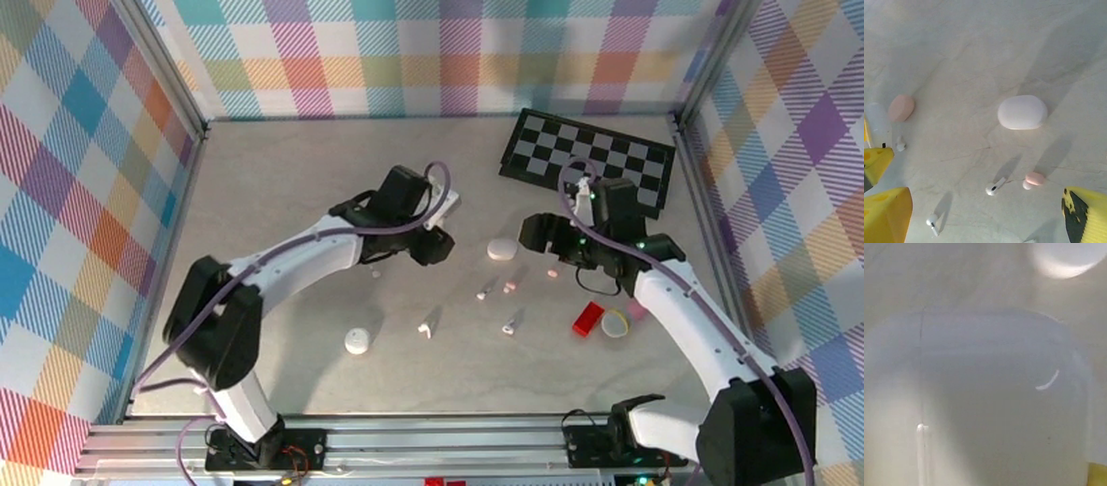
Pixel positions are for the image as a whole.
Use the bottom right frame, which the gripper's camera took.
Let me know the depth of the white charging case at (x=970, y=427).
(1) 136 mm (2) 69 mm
(2) 69 mm
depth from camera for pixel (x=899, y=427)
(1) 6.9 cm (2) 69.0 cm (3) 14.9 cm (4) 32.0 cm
(1) 6.9 cm
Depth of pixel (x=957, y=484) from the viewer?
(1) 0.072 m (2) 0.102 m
(1) 0.072 m
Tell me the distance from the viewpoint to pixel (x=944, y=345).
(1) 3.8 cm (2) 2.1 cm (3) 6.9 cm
(3) 6.9 cm
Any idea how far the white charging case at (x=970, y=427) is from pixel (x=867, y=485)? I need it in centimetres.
2.1 cm
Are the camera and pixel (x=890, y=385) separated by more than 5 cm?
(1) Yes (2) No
(1) Yes
